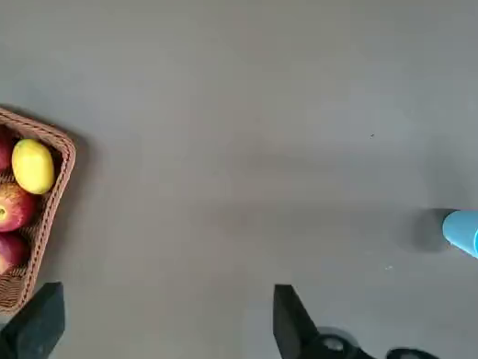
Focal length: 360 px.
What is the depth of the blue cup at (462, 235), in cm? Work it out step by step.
Actual span ≈ 6.1 cm
Edge pixels: (462, 211), (462, 249)
Span in pixels = 249 - 211 = 38 px
Depth = focal length · actual span / span in pixels = 360 · 6.1 / 38 = 57.8 cm
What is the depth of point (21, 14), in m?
0.554
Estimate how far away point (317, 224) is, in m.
0.591
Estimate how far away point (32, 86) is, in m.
0.567
